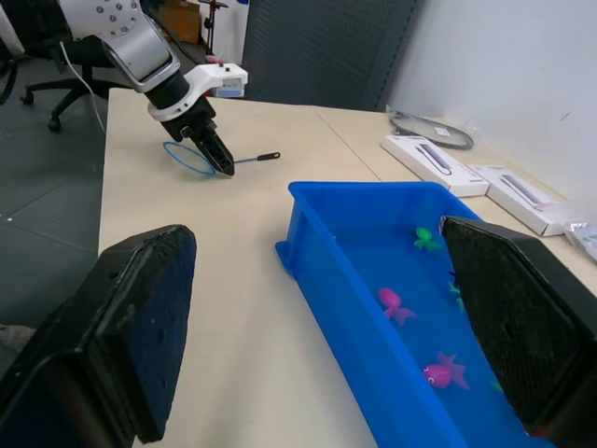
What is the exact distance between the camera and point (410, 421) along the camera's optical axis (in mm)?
205

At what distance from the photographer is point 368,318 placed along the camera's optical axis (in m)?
0.23

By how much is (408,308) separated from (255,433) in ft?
0.58

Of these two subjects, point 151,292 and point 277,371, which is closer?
point 151,292

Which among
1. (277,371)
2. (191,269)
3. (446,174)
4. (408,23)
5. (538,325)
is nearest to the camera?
(538,325)

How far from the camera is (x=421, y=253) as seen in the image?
421mm

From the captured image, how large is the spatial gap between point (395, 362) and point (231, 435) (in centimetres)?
11.2

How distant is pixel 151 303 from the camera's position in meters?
0.07

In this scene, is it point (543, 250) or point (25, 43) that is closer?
point (543, 250)

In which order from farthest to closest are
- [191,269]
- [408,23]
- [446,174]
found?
[408,23] > [446,174] > [191,269]

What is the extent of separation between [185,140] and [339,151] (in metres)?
0.26

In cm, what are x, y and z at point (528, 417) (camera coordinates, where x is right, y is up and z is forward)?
(4.2, -3.6, 6.6)

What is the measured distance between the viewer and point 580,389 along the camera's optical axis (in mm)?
57

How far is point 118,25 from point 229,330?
11.60 inches

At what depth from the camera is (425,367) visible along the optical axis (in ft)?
0.95

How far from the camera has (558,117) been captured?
0.76 m

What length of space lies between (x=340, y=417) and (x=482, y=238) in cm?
21.6

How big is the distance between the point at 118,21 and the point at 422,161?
496 millimetres

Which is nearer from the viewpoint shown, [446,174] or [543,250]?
[543,250]

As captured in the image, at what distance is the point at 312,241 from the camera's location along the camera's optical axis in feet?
0.99

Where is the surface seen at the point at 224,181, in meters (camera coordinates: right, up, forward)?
(-0.096, 0.051, 0.471)

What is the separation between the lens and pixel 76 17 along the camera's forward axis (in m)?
0.31

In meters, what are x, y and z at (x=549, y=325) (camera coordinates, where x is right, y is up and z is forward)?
(0.042, -0.017, 0.060)
